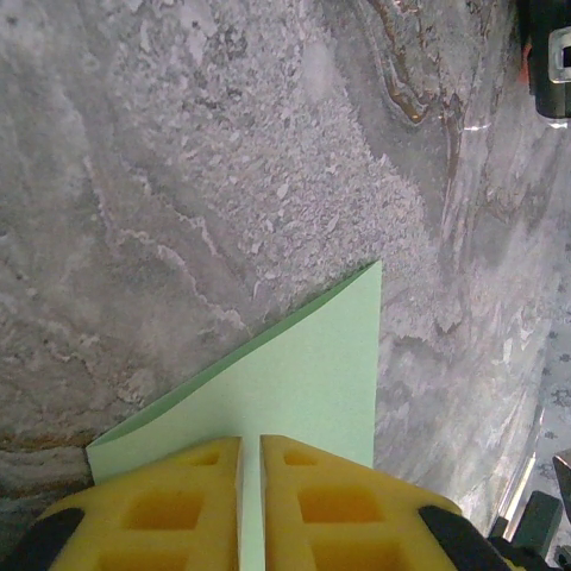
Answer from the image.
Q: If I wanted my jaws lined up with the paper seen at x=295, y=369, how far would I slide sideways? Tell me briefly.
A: Estimate: 0.01 m to the right.
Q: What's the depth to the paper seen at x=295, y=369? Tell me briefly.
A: That's 0.11 m.
